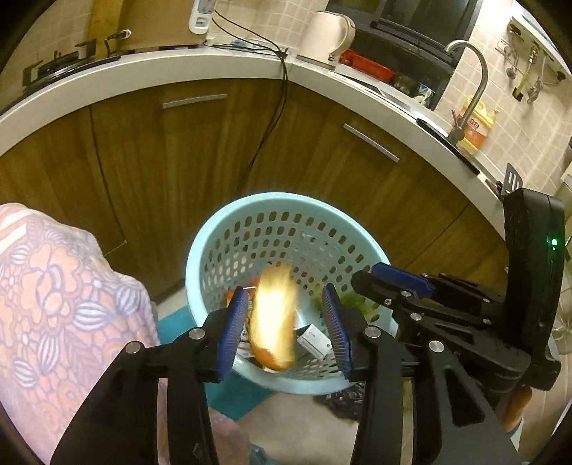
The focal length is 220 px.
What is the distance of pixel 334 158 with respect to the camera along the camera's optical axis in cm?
49.7

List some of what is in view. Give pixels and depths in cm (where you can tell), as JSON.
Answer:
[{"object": "orange peel", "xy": [274, 318]}, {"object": "floral cloth", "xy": [54, 293]}, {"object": "light blue perforated trash basket", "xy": [215, 243], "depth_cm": 26.6}, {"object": "white countertop", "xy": [143, 75], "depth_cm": 21.0}, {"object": "teal mat", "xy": [179, 322], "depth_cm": 38.6}]

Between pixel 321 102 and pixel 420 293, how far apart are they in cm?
46.1

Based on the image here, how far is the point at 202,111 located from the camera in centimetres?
36.8

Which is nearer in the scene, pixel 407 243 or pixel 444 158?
pixel 444 158

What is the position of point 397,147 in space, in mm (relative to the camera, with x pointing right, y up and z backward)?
(228, 184, -382)

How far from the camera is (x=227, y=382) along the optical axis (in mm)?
341

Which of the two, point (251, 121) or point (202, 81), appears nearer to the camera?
point (202, 81)

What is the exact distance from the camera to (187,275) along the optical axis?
0.667ft

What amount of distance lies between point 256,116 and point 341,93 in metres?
0.221

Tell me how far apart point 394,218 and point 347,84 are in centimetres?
32.1

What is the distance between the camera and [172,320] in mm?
384

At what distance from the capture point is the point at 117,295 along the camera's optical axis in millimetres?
134

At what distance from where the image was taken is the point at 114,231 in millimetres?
377

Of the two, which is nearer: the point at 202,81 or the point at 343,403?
the point at 202,81

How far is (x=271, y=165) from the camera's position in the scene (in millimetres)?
631

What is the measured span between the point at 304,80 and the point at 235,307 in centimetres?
51.4

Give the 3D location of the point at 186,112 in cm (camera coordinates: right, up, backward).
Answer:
(-19.1, 24.0, -34.2)
